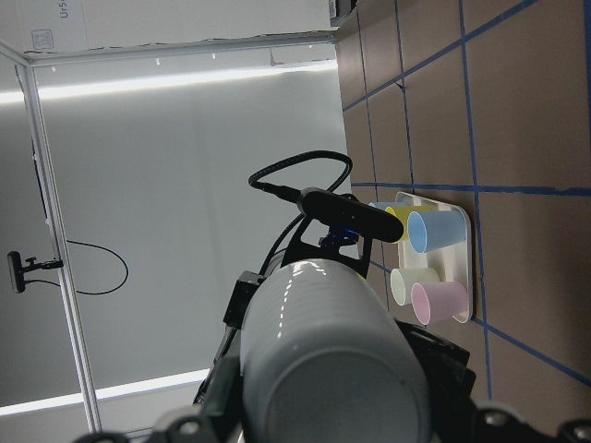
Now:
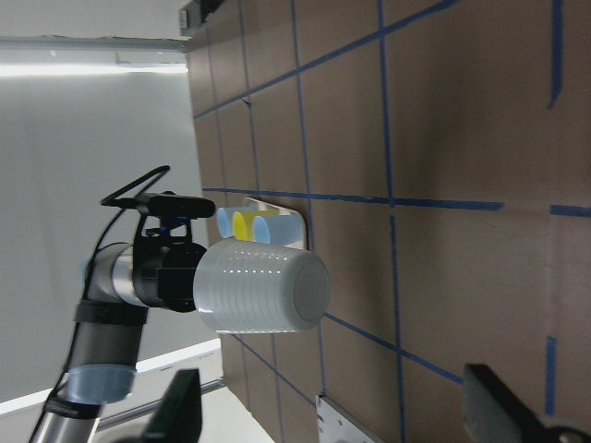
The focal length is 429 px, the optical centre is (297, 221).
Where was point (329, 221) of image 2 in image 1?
[502, 219]
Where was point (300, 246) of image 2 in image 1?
[464, 248]
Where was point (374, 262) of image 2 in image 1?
[568, 272]
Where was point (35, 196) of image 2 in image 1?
[202, 193]
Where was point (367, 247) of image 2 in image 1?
[559, 253]
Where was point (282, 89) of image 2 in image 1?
[443, 66]
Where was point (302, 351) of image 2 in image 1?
hidden
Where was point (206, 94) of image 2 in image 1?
[356, 83]
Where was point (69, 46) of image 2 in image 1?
[228, 50]
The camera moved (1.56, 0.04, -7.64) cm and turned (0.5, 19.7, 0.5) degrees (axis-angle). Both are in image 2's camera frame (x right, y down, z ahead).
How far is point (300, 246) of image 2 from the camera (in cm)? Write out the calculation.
In image 1: (464, 248)
Lens distortion: small
With the camera's turn undone = (464, 248) rotated by (-0.5, -19.7, -0.5) degrees = (309, 249)
Parallax in x = 309 - 300 = 9 px, too small to triangulate
Depth by eye ≈ 89.3 cm
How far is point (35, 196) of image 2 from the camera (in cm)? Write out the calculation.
In image 1: (202, 193)
Lens distortion: small
With the camera's turn undone = (202, 193) rotated by (-0.5, -19.7, -0.5) degrees = (27, 194)
Parallax in x = 27 - 35 = -8 px, too small to triangulate
Depth by eye ≈ 176.8 cm
